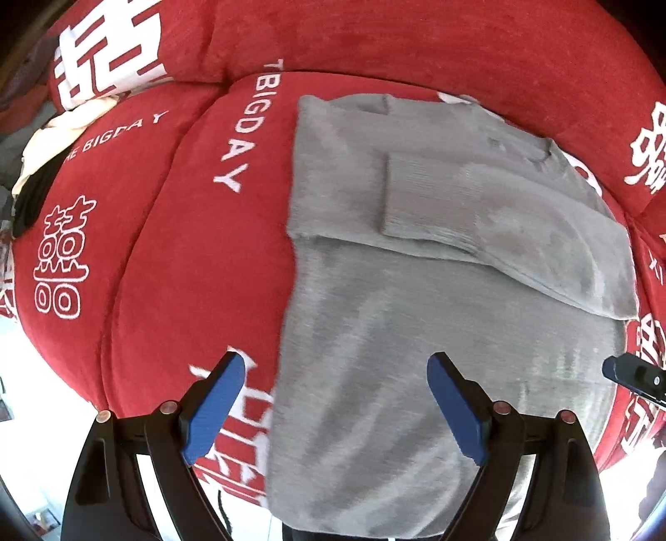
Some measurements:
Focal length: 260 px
The picture puts the point at 185,220 at a depth of 208 millimetres.
From the lens, the point at 498,291 is about 176 millimetres away.
Seen from the camera, the point at 136,198 lies at a depth of 228 millimetres.
Along the camera's viewing axis, the point at 288,385 is 166 millimetres out.
From the viewpoint, the point at 477,131 is farther than the point at 374,475 by approximately 59 millimetres.
The point at 482,99 has a depth from the camera of 214 millimetres.
The real-world distance between the point at 482,99 and the point at 185,220 is approximately 359 millimetres.
The point at 477,131 lies at a distance from the point at 136,198 of about 398 millimetres.
